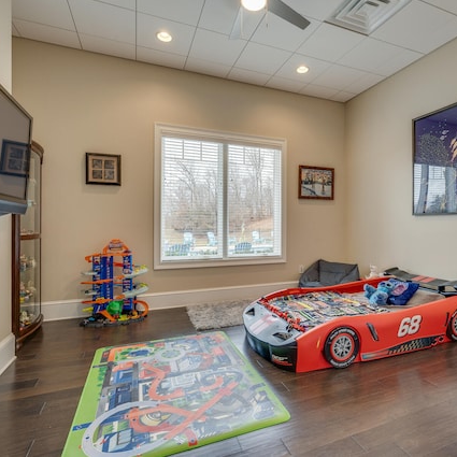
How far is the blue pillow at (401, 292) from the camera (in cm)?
290.2
